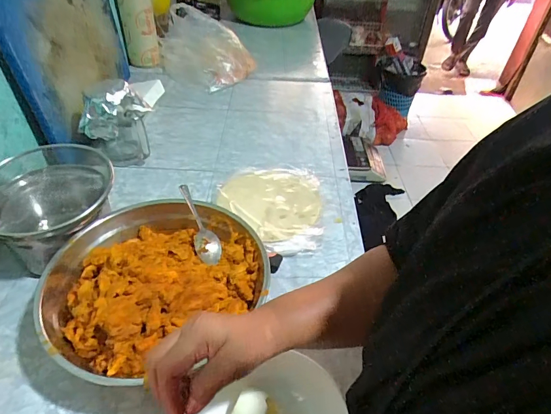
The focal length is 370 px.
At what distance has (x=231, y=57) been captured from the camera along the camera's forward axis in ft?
3.687

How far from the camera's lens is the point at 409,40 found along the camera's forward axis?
233.1 centimetres

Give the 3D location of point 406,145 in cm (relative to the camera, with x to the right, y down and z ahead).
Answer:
(77.4, -36.3, 221.9)

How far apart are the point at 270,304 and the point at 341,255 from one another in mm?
292

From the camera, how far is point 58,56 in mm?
751

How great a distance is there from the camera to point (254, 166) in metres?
0.806

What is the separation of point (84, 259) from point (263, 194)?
32.5 centimetres

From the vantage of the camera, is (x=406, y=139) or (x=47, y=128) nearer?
(x=47, y=128)

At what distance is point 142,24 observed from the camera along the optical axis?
3.756 ft

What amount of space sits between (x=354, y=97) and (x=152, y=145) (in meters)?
1.644

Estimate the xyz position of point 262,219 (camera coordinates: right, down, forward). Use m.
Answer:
(-0.024, 0.023, 0.675)

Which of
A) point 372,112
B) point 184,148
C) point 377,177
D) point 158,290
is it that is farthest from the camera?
point 372,112

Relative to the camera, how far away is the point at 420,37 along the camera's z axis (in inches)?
95.41

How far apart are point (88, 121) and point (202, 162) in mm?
235

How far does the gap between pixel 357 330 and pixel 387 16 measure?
2.072 meters

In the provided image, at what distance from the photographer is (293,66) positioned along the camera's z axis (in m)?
1.492

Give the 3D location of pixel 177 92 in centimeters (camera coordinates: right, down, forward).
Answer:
(-28.2, -32.9, 107.8)

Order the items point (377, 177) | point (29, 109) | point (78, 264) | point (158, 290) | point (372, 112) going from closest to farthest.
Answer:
point (158, 290), point (78, 264), point (29, 109), point (377, 177), point (372, 112)

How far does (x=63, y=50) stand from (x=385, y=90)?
198.2 centimetres

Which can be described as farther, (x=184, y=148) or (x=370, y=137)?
(x=370, y=137)

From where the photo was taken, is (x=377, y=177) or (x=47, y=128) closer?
(x=47, y=128)

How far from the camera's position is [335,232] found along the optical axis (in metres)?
0.673

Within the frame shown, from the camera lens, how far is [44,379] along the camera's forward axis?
47.4 centimetres
